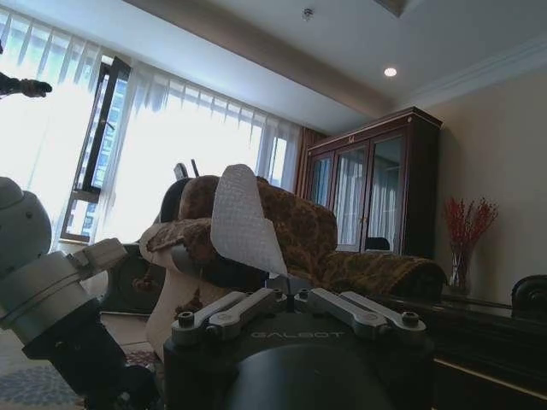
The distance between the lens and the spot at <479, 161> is 2.77 m.
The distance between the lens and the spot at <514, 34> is 2.56 m.
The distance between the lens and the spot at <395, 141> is 3.08 m.
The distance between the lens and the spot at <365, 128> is 3.40 m.
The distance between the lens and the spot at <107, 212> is 3.19 m.
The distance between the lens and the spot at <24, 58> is 2.93 m.
